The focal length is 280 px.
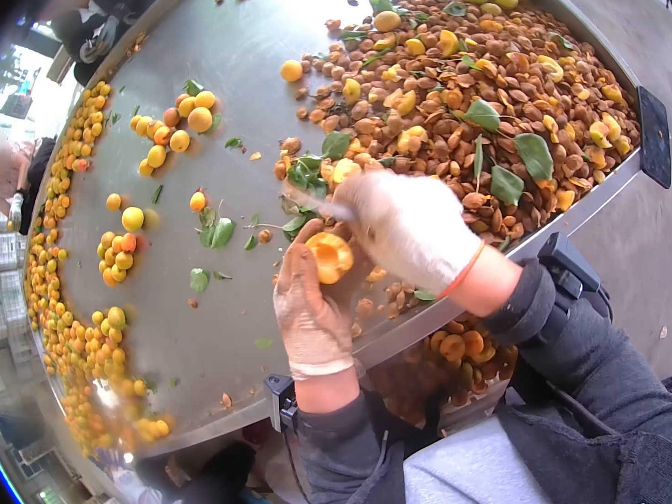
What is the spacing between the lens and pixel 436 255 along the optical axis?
203 millimetres

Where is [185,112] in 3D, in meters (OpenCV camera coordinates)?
(-0.271, -0.240, 0.398)

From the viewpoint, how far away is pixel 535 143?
234mm

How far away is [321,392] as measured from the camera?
0.788 ft

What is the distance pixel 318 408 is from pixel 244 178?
12.66 inches

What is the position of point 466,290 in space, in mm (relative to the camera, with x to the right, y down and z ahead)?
(102, 30, 203)

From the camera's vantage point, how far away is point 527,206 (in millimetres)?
277

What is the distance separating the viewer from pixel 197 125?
0.39 m

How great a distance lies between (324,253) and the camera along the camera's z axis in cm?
25.9

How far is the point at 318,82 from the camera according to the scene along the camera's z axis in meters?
0.37

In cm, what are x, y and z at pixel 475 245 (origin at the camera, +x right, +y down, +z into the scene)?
(11.5, -0.6, 21.5)

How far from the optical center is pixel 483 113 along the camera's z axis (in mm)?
257

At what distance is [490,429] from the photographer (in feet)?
0.77

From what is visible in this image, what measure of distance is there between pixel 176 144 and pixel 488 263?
0.49 meters
